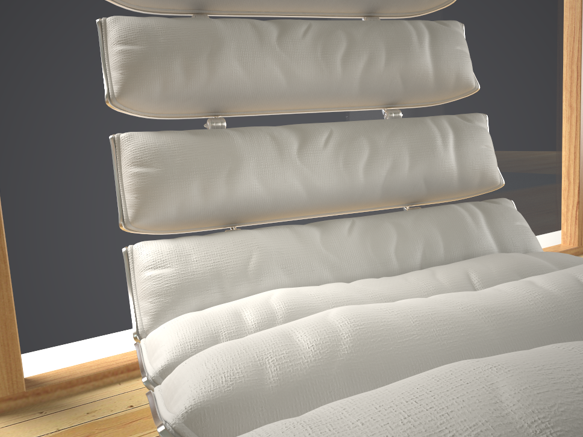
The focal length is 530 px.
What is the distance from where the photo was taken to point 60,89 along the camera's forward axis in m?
1.04

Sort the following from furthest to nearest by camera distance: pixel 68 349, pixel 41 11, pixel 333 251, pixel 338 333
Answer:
pixel 68 349 → pixel 41 11 → pixel 333 251 → pixel 338 333

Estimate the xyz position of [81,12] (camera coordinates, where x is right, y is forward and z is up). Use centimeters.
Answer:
(-42, 104, 41)

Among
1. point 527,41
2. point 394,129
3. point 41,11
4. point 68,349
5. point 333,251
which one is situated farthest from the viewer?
point 527,41

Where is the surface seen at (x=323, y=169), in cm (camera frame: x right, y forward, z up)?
(4, 69, 6)

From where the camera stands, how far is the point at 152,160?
2.08 ft

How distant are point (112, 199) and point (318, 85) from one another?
1.89ft

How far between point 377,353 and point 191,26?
19.7 inches

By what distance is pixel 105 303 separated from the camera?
113 centimetres

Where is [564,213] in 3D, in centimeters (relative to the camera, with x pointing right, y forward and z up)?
(97, 190, 2)

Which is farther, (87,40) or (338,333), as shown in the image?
(87,40)

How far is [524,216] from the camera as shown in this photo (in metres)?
1.80

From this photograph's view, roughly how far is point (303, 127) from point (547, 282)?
373 millimetres

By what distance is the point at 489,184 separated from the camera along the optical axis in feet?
2.63

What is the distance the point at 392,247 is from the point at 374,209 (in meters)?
0.14

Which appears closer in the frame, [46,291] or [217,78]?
[217,78]

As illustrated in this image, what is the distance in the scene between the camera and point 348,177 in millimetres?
707

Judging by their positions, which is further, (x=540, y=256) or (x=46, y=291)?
(x=46, y=291)

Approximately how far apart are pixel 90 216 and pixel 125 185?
507 millimetres

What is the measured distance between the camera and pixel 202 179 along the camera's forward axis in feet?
2.10

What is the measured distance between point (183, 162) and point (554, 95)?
1594 mm

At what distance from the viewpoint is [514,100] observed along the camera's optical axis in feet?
5.60

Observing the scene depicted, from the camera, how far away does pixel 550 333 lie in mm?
400
